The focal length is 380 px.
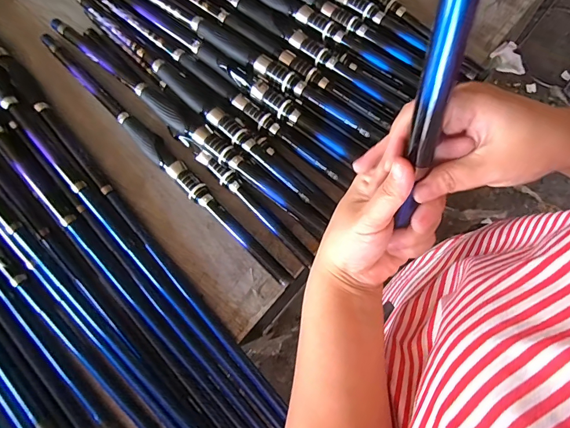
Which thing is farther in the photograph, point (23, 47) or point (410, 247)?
point (23, 47)

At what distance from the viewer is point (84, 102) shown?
598 mm

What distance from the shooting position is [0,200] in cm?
55.1

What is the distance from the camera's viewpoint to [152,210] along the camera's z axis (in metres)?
0.551

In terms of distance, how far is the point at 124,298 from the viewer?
0.517 meters

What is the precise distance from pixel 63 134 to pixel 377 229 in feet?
1.691

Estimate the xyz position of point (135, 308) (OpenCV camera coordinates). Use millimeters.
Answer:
(-191, 121, 513)

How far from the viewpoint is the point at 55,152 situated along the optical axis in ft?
1.831

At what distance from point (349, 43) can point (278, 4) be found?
0.394 feet

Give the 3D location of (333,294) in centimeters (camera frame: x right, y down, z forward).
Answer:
(3.8, 6.1, 28.7)

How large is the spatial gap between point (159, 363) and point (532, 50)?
5.133 ft

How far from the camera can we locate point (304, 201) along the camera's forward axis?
48.1cm

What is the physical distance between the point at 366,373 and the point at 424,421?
0.266ft

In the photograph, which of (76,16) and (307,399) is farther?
(76,16)

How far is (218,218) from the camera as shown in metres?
0.519

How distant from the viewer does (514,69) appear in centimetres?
132.0

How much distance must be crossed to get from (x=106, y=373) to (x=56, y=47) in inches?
18.78

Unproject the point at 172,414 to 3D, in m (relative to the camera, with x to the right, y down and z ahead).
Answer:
(-0.134, 0.241, 0.474)

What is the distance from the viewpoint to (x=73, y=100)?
60.2cm

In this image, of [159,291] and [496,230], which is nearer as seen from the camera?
[496,230]

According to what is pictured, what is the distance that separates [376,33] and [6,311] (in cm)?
61.3

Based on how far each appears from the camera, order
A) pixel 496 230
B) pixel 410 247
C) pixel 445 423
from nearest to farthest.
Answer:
pixel 445 423
pixel 410 247
pixel 496 230

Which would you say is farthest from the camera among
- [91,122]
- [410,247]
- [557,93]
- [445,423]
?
[557,93]
